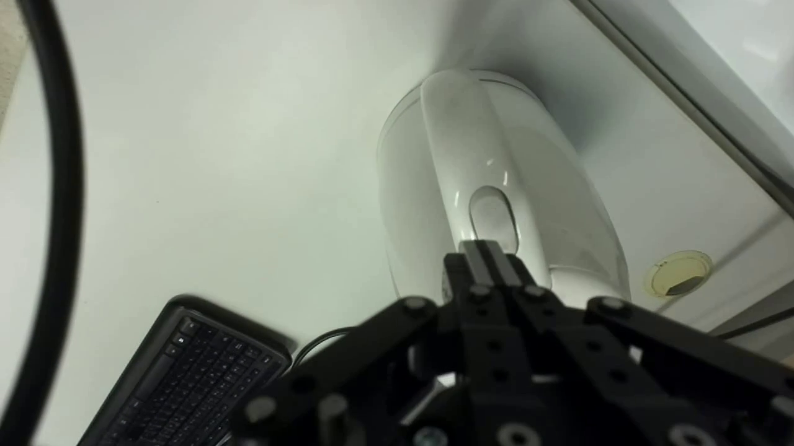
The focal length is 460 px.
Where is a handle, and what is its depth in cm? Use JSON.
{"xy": [466, 139], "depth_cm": 20.2}
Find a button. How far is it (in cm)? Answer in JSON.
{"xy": [494, 214], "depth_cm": 18.6}
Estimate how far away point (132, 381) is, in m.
0.558
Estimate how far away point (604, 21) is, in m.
0.359
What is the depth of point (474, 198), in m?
0.188
